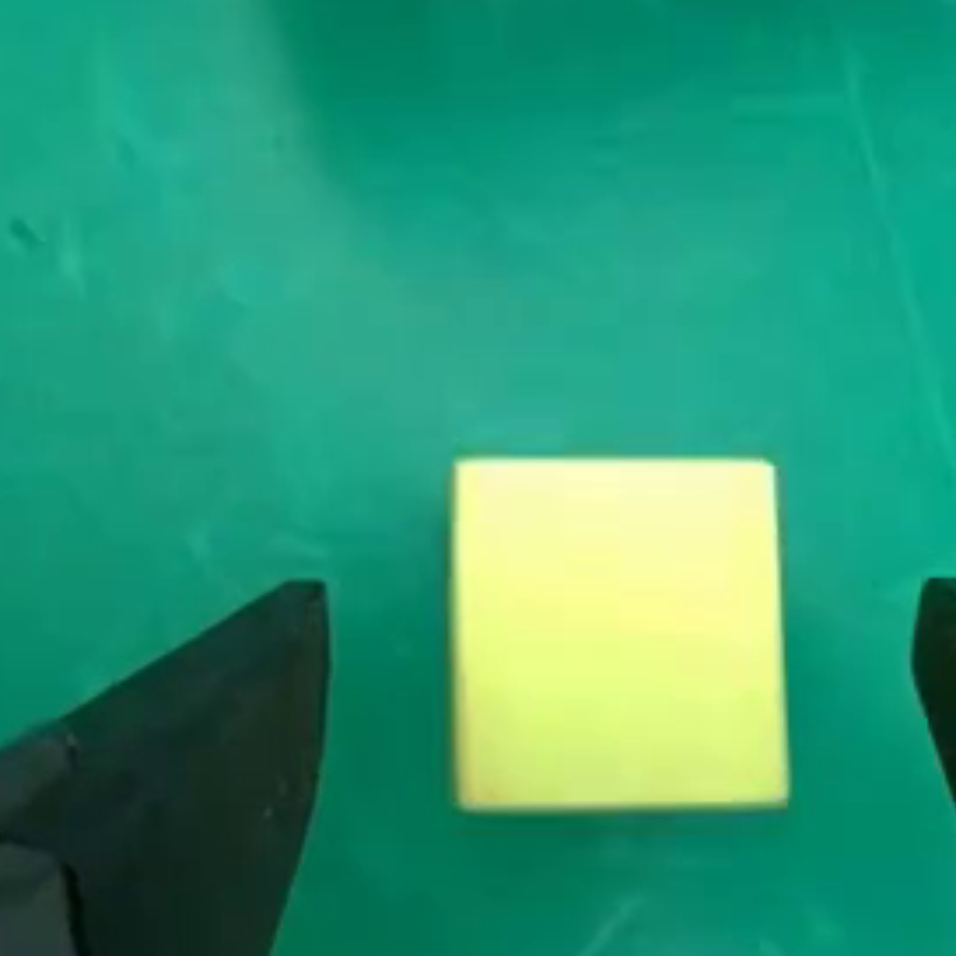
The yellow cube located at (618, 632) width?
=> about 3.2 cm
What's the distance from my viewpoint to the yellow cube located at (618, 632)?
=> about 10.9 cm
